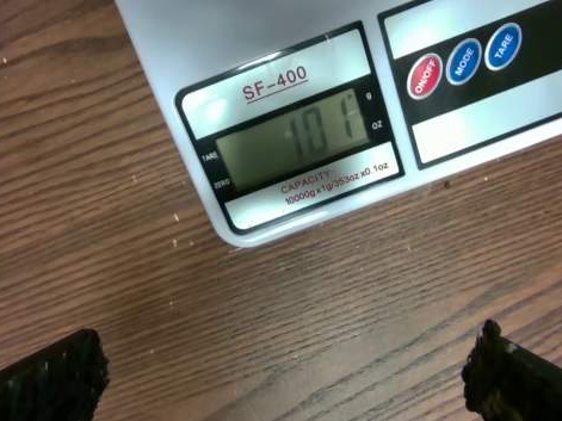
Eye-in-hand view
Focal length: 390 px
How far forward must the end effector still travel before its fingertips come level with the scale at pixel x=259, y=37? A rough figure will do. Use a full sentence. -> To be level with the scale, the gripper must still advance 3 inches.
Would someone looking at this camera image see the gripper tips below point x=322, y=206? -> Yes.
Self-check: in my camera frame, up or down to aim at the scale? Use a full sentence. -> Judging by the wrist camera, the tool tip reaches alignment with the scale by moving up.
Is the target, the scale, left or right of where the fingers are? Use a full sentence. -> In this image, the scale sits on the gripper's left.
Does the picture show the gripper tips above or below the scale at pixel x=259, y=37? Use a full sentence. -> In the picture, the gripper tips are below the scale at pixel x=259, y=37.
